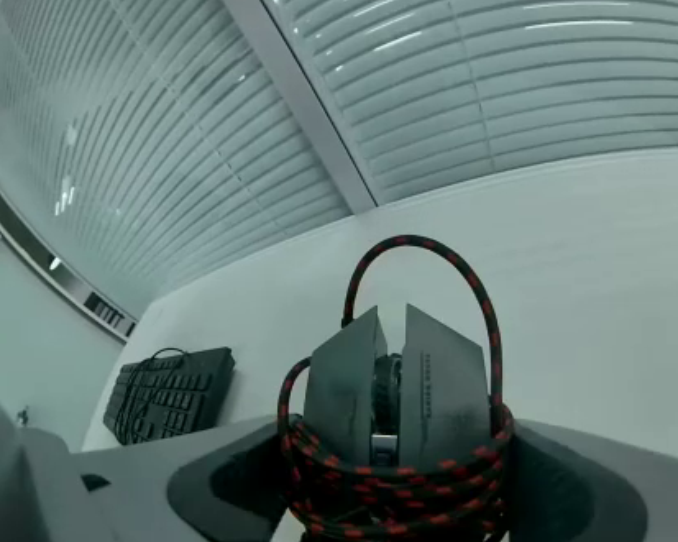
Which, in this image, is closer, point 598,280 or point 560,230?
point 598,280

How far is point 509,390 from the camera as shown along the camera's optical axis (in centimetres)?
11.2

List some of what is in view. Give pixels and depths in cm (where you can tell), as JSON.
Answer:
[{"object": "grey mouse", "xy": [394, 417]}, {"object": "keyboard", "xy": [173, 391], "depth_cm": 25.0}]

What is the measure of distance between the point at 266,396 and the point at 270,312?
10.8cm

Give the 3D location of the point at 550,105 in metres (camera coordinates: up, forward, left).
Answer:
(0.209, 0.201, -0.239)

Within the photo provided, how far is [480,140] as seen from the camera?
260mm

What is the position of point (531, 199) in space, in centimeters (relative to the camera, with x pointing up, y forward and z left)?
(8.0, 20.6, -19.5)

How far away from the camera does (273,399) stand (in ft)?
0.655

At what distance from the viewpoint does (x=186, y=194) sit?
43.6 centimetres

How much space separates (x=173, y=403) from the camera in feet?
0.765

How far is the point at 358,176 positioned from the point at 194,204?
12.68 inches

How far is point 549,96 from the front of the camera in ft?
0.635

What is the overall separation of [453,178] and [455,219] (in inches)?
3.90

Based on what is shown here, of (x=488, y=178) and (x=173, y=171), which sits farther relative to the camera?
(x=173, y=171)

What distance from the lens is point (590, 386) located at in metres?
0.084

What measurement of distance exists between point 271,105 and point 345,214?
186 millimetres

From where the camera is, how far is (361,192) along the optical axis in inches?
13.40

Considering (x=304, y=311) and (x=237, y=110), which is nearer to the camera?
(x=304, y=311)
